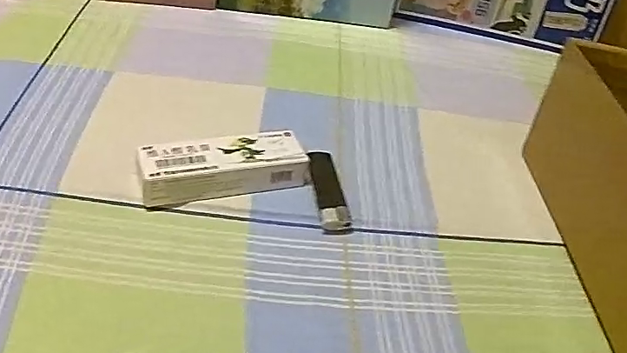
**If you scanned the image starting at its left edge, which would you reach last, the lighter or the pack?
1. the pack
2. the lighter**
2

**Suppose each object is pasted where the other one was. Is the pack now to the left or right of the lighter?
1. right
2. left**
1

